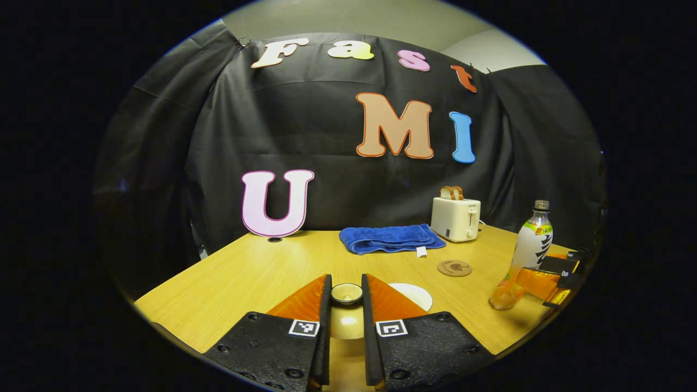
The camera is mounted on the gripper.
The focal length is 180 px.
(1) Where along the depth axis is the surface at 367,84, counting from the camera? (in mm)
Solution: roughly 608 mm
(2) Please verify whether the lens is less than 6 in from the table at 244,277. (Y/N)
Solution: N
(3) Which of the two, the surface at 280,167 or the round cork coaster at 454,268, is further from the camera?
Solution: the surface at 280,167
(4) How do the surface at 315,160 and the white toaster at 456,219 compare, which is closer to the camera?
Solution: the white toaster at 456,219
